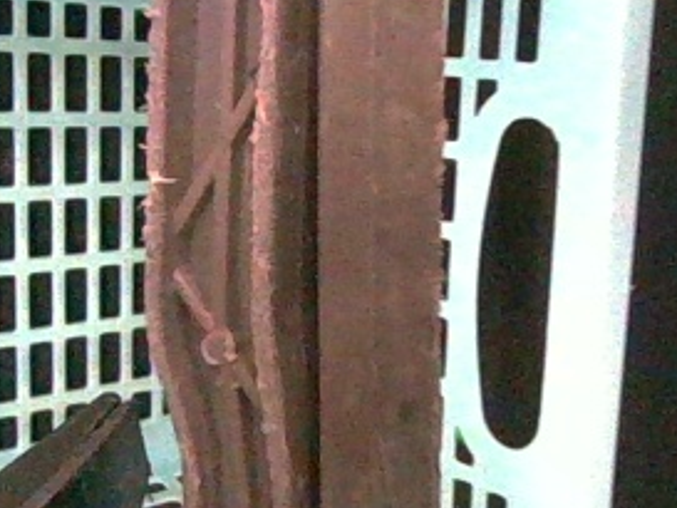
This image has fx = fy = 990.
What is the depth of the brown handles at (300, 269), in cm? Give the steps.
Actual span ~ 2.8 cm
Opposite edges: (146, 267), (437, 272)
Span in the image = sqrt((437 - 146)**2 + (272 - 267)**2) = 291 px
Distance = focal length * actual span / span in the image = 990 * 2.8 / 291 = 9.5 cm
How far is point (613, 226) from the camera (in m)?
0.300
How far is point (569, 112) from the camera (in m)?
0.302
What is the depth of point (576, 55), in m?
0.298
